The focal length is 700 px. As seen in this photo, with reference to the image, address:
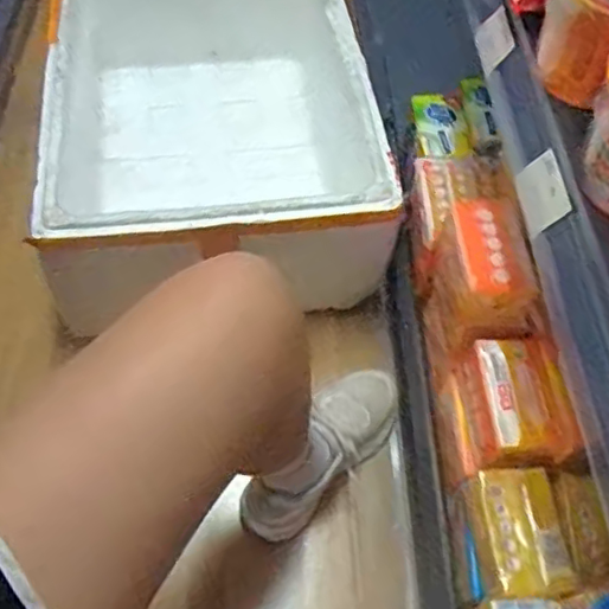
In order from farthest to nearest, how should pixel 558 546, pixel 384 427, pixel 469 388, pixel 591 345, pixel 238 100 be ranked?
pixel 238 100 > pixel 384 427 > pixel 469 388 > pixel 558 546 > pixel 591 345

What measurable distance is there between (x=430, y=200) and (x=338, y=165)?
1.257ft

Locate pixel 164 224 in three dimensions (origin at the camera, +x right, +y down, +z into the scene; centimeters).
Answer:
(-16.7, -9.7, 82.0)

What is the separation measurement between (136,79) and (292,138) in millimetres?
303

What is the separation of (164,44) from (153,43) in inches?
0.75

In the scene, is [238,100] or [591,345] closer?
[591,345]

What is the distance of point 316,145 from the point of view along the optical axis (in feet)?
3.95

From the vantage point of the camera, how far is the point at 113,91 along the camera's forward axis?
122.0cm

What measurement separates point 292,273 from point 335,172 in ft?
1.20

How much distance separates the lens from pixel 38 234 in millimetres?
794

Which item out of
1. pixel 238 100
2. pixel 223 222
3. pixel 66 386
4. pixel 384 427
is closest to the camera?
pixel 66 386

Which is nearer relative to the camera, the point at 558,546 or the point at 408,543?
the point at 558,546

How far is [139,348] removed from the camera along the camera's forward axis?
47.9 centimetres

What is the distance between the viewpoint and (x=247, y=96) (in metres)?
1.25

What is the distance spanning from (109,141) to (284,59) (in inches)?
14.19

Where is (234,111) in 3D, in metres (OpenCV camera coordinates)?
(-0.129, -0.354, 1.249)

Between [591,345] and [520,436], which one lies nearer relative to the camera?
[591,345]

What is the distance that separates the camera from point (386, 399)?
0.94 metres

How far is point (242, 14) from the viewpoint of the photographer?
1203 millimetres

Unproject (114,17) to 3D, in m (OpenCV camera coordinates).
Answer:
(-0.324, -0.491, 1.151)

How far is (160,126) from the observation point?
1211 millimetres

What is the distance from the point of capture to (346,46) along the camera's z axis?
1.03m

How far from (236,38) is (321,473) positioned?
81.0 centimetres
